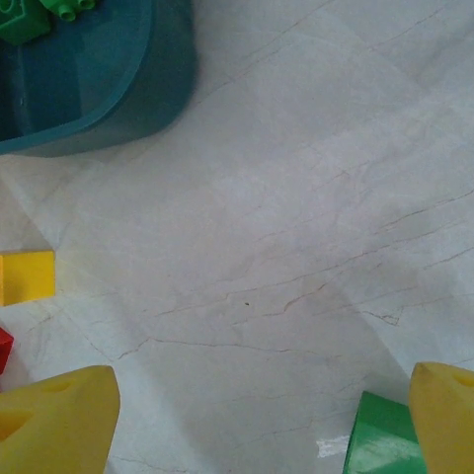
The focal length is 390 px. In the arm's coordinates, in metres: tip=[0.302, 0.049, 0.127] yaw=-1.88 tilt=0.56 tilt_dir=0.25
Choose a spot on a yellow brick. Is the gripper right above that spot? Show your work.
Yellow brick: at (2, 278)
Where the gripper would land: (331, 306)
Gap right in the image ≈ -0.189 m
Gap up in the image ≈ 0.013 m
Image right, in the arm's axes = (cos(yaw), sin(yaw)) = (cos(-1.88), sin(-1.88)) = (-0.304, -0.953)
Image up, in the arm's axes = (-sin(yaw), cos(yaw)) = (0.953, -0.304)
Move = gap right × image right + gap up × image up = -0.189 × (-0.304, -0.953) + 0.013 × (0.953, -0.304) = (0.070, 0.176) m
New position = tip + move = (0.302, 0.049) + (0.070, 0.176) = (0.372, 0.225) m
Length of the move = √(0.070² + 0.176²) = 0.189 m
Lined up (within 0.02 m)? 0.189 ≥ 0.02, so no
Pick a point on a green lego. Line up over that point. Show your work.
Green lego: at (14, 20)
Where the gripper would land: (331, 306)
Gap right in the image ≈ -0.187 m
Gap up in the image ≈ 0.172 m
Image right, in the arm's axes = (cos(yaw), sin(yaw)) = (cos(-1.88), sin(-1.88)) = (-0.304, -0.953)
Image up, in the arm's axes = (-sin(yaw), cos(yaw)) = (0.953, -0.304)
Move = gap right × image right + gap up × image up = -0.187 × (-0.304, -0.953) + 0.172 × (0.953, -0.304) = (0.221, 0.126) m
New position = tip + move = (0.302, 0.049) + (0.221, 0.126) = (0.523, 0.175) m
Length of the move = √(0.221² + 0.126²) = 0.254 m
Lined up already (within 0.02 m)? 0.254 ≥ 0.02, so no
